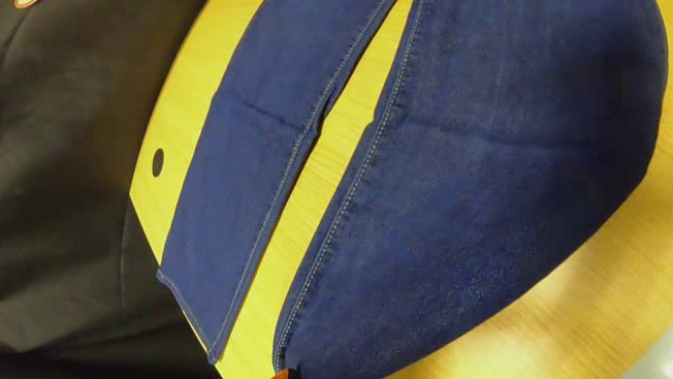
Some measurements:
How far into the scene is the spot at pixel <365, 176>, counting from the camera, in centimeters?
21.9 centimeters
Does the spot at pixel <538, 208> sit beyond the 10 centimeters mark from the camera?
yes
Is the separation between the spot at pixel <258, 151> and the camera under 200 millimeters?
no
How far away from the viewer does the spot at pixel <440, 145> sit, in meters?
0.187 meters
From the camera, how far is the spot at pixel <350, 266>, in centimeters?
21.3 centimeters
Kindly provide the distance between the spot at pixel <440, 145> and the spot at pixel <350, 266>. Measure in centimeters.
10.6 centimeters
